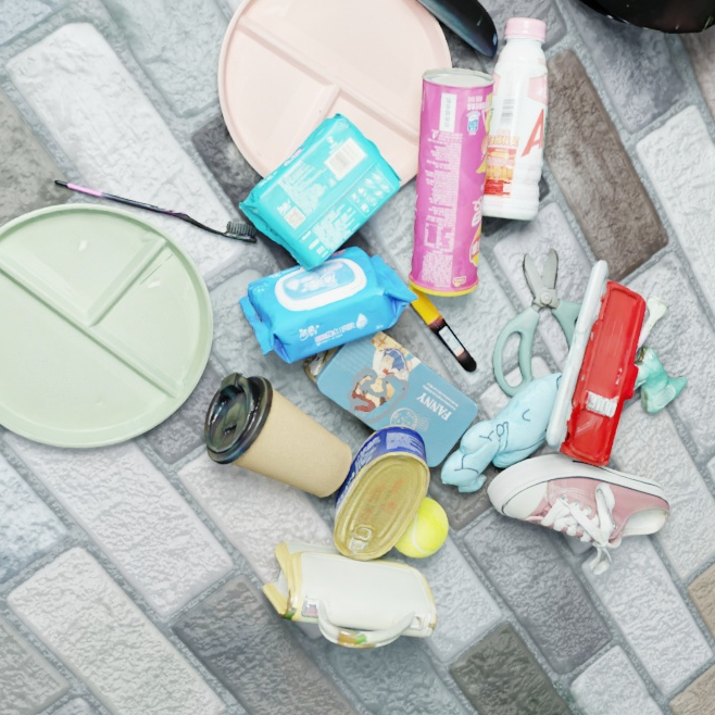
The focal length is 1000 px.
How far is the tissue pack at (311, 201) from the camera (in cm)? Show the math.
Edge pixels: (272, 240), (374, 143)
Actual size across the line of sight ≈ 13.1 cm
Size in the image = √((374 − 272)² + (240 − 143)²) = 141 px
Depth = focal length × actual size ÷ size in the image = 1000 × 13.1 ÷ 141 = 92.9 cm
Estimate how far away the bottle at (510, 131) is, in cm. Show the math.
Edge pixels: (527, 18), (508, 219)
Actual size across the line of sight ≈ 20.4 cm
Size in the image = √((527 − 508)² + (219 − 18)²) = 202 px
Depth = focal length × actual size ÷ size in the image = 1000 × 20.4 ÷ 202 = 101.0 cm
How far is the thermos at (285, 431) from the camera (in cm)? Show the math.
Edge pixels: (206, 412), (352, 460)
Actual size across the line of sight ≈ 15.2 cm
Size in the image = √((352 − 206)² + (460 − 412)²) = 154 px
Depth = focal length × actual size ÷ size in the image = 1000 × 15.2 ÷ 154 = 98.7 cm
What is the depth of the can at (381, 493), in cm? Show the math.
Edge pixels: (412, 428), (351, 558)
Actual size across the line of sight ≈ 14.5 cm
Size in the image = √((412 − 351)² + (558 − 428)²) = 144 px
Depth = focal length × actual size ÷ size in the image = 1000 × 14.5 ÷ 144 = 100.7 cm
